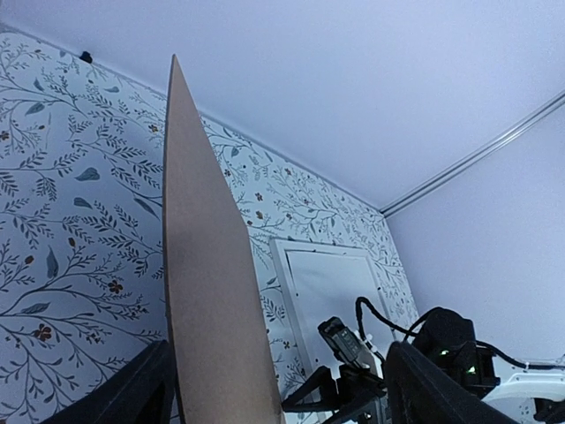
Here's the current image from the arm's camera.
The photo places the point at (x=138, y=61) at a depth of 41.8 cm.
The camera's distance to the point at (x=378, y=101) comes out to 60.3 cm.
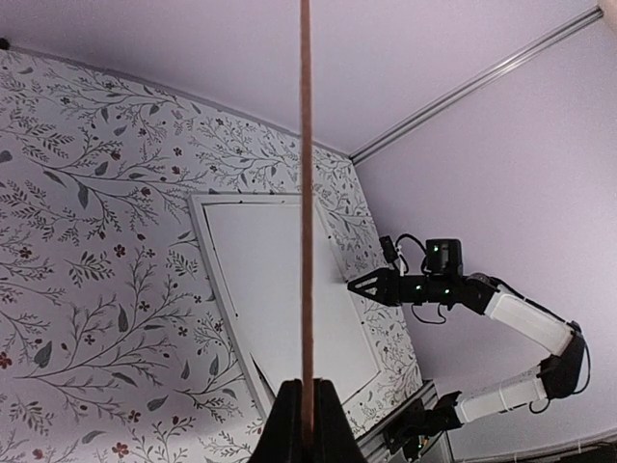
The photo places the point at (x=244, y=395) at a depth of 42.4 cm.
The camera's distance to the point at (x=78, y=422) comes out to 25.3 cm.
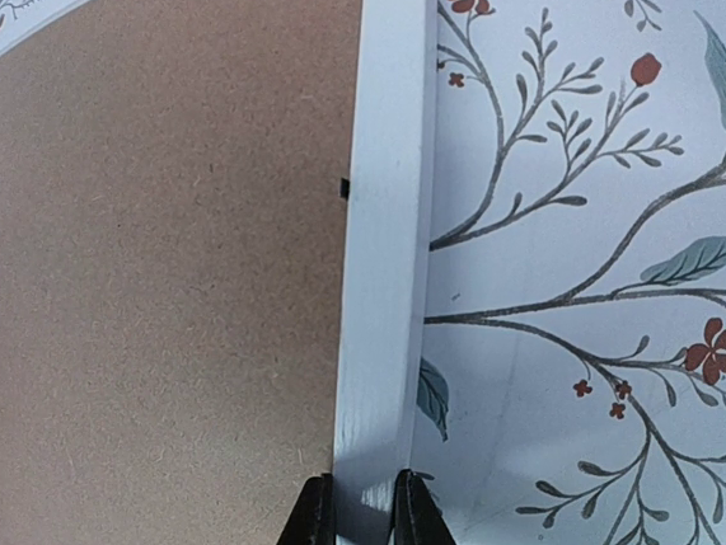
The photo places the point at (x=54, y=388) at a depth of 13.7 cm.
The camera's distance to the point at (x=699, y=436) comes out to 7.8 cm.
